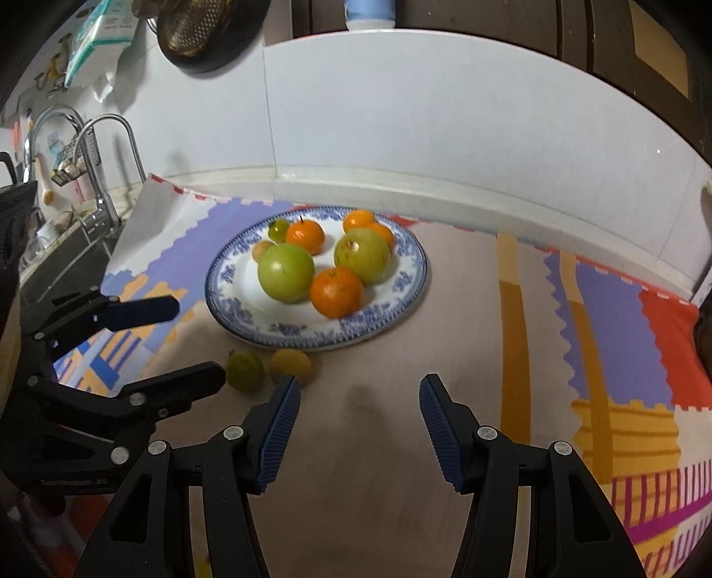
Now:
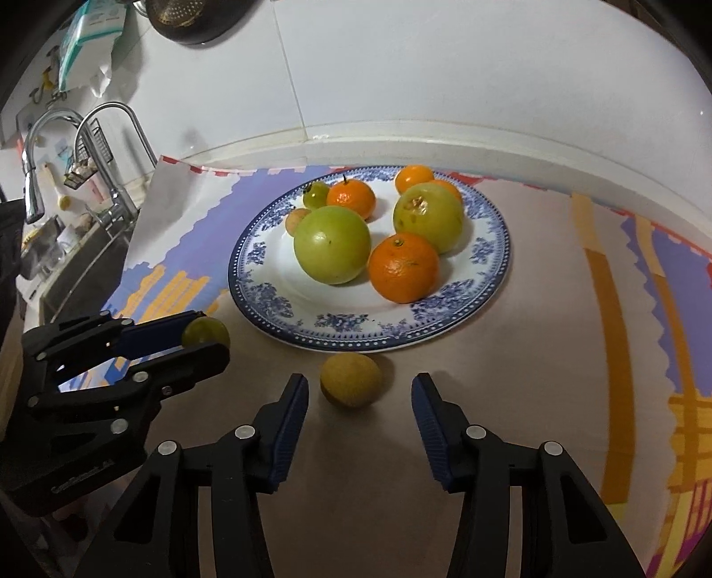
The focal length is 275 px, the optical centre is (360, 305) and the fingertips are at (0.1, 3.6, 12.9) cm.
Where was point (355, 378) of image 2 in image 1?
[293, 367]
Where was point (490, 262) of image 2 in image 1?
[406, 291]
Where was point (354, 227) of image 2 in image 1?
[303, 261]
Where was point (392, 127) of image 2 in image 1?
[349, 174]
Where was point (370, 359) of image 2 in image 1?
[306, 356]
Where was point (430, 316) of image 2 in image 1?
[352, 328]
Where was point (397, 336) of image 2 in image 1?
[326, 341]
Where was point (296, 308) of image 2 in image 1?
[255, 318]
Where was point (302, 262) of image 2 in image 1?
[262, 284]
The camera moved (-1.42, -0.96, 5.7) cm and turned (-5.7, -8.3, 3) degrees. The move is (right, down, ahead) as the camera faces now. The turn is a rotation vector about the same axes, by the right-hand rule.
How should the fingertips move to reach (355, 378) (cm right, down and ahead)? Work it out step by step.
Same point in image 1: (293, 367)
Lens distortion: small
Corrected for the turn = (293, 367) rotated by (5.7, 8.3, -3) degrees = (337, 340)
Parallax in y = 340 - 378 = -38 px
Pixels from centre = 340 - 305 = 35 px
Depth = (focal length × move down - pixels from centre × move ahead) / parallax = (275 × (-0.96) - 35 × 5.7) / (-38) = (-264 - 199.5) / (-38) = -463.5 / (-38) = 12.2 cm
Right of the camera = (x - centre x) × depth / focal length = (355 - 360) × 12.2 / 275 = -0.2 cm
Down from the camera = (y - centre y) × depth / focal length = (378 - 305) × 12.2 / 275 = 3.2 cm
Offset = (right, down, depth) - fingertips = (-0.2, 3.2, 12.2) - (0.1, 3.6, 12.9) = (-0.3, -0.4, -0.7) cm
If I closed now, would that point be between the fingertips? yes
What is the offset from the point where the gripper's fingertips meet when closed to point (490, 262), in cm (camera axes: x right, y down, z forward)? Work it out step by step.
Same point in image 1: (406, 291)
Lens distortion: too large to triangulate
Estimated depth ≈ 16.3 cm
Right of the camera ≈ 8.5 cm
Down from the camera ≈ -2.8 cm
Offset = (right, down, depth) - fingertips = (8.5, -2.8, 16.3) - (0.1, 3.6, 12.9) = (8.4, -6.4, 3.4) cm
If I closed now, would that point be between the fingertips? no
